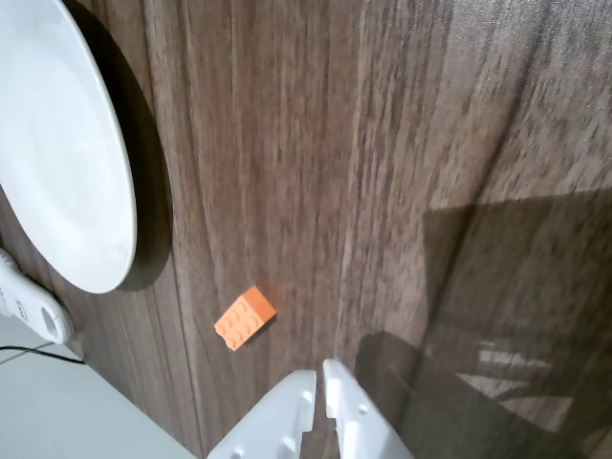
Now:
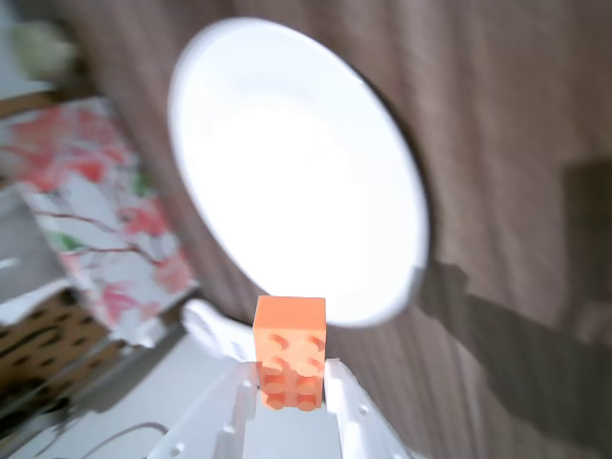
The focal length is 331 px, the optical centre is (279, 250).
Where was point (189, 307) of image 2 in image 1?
out of view
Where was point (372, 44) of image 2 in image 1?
[117, 24]
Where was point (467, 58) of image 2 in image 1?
[173, 63]
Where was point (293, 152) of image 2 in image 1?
[63, 108]
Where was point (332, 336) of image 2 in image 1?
[104, 307]
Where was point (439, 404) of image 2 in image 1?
[174, 381]
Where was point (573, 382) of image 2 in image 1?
[245, 368]
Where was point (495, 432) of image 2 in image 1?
[207, 409]
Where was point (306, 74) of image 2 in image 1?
[55, 32]
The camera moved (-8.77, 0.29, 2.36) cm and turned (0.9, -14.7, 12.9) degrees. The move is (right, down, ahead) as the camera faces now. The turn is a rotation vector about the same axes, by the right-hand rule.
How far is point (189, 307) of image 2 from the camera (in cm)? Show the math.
Same point in image 1: out of view, so can't triangulate
Depth by eye ≈ 34.2 cm
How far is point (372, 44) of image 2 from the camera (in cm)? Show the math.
Same point in image 1: (117, 24)
Lens distortion: small
Corrected for the turn = (117, 24) rotated by (-0.9, 14.7, -12.9) degrees = (173, 82)
Parallax in x = 173 - 372 = -199 px
Pixels from centre = 173 - 279 = -106 px
Depth = (focal length · move right - pixels from centre · move ahead) / parallax = (331 · (-8.77) - (-106) · 2.36) / (-199) = (-2902.87 - (-250.16)) / (-199) = -2652.71 / (-199) = 13.3 cm
